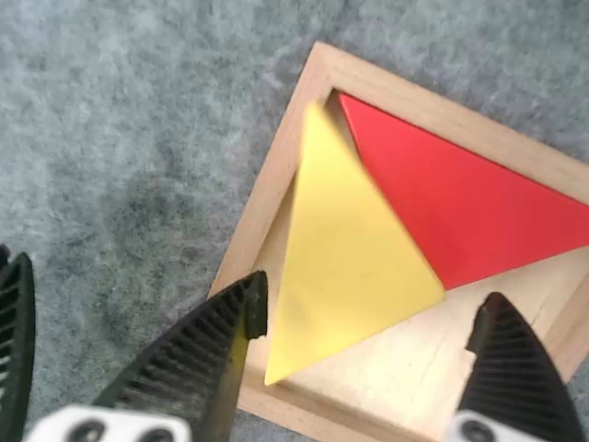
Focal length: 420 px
Depth check: which is nearer the camera, the tray at pixel (277, 176) or the point at (45, 299)? the tray at pixel (277, 176)
Depth check: which is nearer the camera, the point at (157, 369) or the red triangle at pixel (460, 203)? the point at (157, 369)
Depth check: which is nearer the camera, the point at (498, 297) or the point at (148, 71)? the point at (498, 297)
Report the depth value at the yellow triangle at pixel (350, 259). Round it. Say it as you would aloud. thirteen centimetres
The point at (336, 164) is how far from the camera? Round it. Say it as you would aloud. thirteen centimetres
What's the range from the camera to the point at (310, 114)? Round it. Say it as you would aloud. twelve centimetres
Could you estimate how far the point at (103, 130) is from the camera? Round it. Say it as you would aloud. fourteen centimetres
